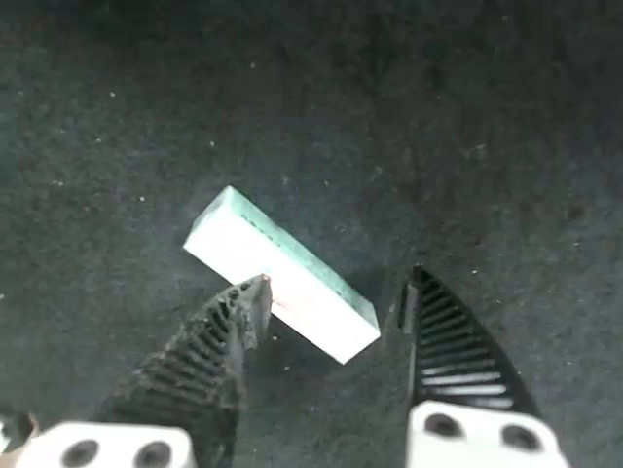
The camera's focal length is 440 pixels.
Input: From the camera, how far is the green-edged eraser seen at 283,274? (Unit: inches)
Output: Its depth is about 4.8 inches.
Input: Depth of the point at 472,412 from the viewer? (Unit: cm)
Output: It's about 7.9 centimetres away.
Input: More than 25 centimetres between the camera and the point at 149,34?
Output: No
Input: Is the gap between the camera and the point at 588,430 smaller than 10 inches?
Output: Yes
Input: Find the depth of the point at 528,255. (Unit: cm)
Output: It's 13.2 centimetres away.
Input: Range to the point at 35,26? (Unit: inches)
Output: Close to 4.0 inches.
